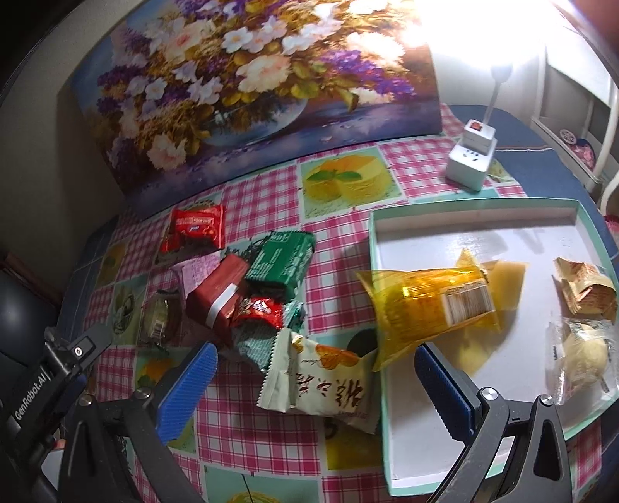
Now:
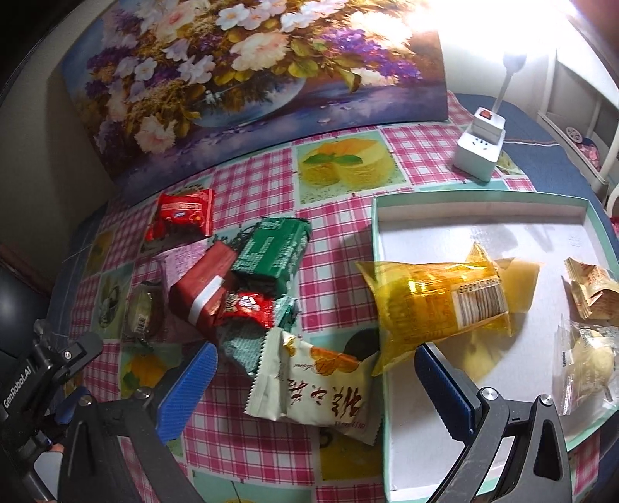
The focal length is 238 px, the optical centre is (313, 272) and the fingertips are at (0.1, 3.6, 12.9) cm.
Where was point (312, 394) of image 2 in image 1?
[317, 387]
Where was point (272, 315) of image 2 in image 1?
[281, 317]
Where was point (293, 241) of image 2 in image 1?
[299, 252]
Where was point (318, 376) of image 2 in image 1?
[323, 370]
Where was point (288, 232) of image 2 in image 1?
[295, 244]
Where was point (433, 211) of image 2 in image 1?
[426, 221]
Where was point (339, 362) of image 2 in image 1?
[342, 357]
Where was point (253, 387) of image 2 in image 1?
[265, 381]
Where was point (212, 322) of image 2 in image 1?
[228, 324]
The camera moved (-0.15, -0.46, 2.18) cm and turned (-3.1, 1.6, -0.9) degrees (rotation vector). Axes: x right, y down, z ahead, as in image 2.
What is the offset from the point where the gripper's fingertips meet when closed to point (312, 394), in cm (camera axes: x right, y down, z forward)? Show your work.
In image 1: (317, 387)
Lens distortion: too large to triangulate
Depth by eye ≈ 13.5 cm
Right of the camera ≈ -0.1 cm
Down from the camera ≈ 7.7 cm
Offset = (right, down, depth) - fingertips = (-0.1, 7.7, 13.5) - (0.1, 3.6, 12.9) = (-0.2, 4.1, 0.6) cm
Would closing now pinch that exact spot? no
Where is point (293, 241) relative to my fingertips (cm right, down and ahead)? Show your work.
In image 1: (299, 252)
Lens distortion: small
Without the rotation = (299, 252) rotated by (3.1, -1.6, 0.9) degrees = (293, 239)
Parallax in y = 239 - 241 = -2 px, too small to triangulate
Depth by eye ≈ 18.2 cm
Right of the camera = (x - centre x) * depth / focal length = (293 - 313) * 18.2 / 238 = -1.5 cm
Down from the camera = (y - centre y) * depth / focal length = (241 - 272) * 18.2 / 238 = -2.4 cm
Offset = (right, down, depth) - fingertips = (-1.5, -2.4, 18.2) - (0.1, 3.6, 12.9) = (-1.6, -6.0, 5.3) cm
Would closing now pinch that exact spot? no
